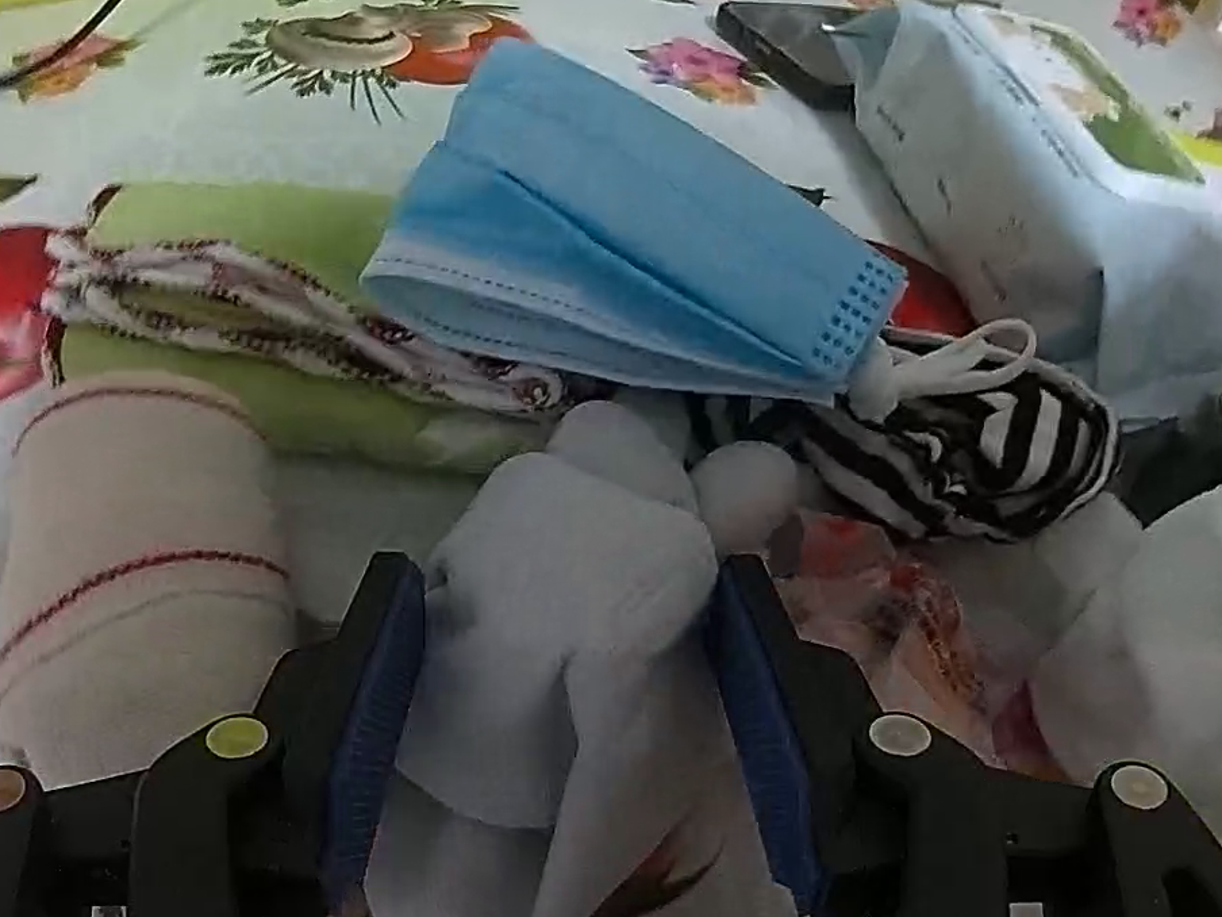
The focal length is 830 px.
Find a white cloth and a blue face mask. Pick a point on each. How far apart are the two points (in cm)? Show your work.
White cloth: pixel (146, 597), depth ~ 9.5 cm
Blue face mask: pixel (581, 231), depth ~ 13.2 cm
Offset in the image plane ~ 7.7 cm
Depth offset = 13.2 - 9.5 = 3.7 cm
Distance = sqrt(offset in the image plane**2 + depth offset**2) = sqrt(7.7**2 + 3.7**2) = 8.5 cm
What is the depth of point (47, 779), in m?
0.082
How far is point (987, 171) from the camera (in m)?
0.202
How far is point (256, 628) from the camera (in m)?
0.100
